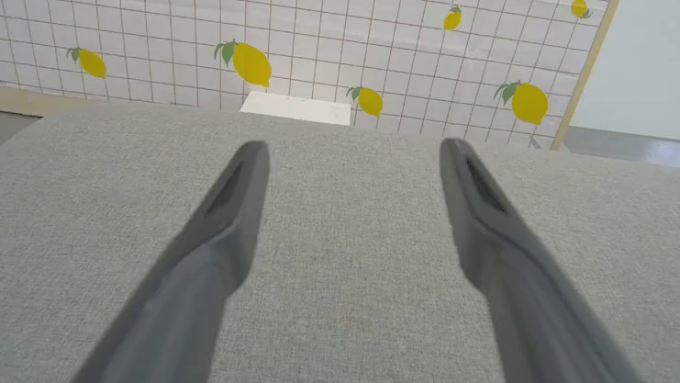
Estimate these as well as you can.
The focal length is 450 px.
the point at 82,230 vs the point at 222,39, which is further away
The point at 222,39.

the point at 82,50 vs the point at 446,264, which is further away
The point at 82,50.

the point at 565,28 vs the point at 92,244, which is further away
The point at 565,28.

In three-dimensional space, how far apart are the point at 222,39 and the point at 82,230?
66.5 centimetres.

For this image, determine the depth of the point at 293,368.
22.3 centimetres.

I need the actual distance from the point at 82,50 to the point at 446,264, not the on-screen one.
90.3 centimetres.

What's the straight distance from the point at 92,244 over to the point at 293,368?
14.3 centimetres.

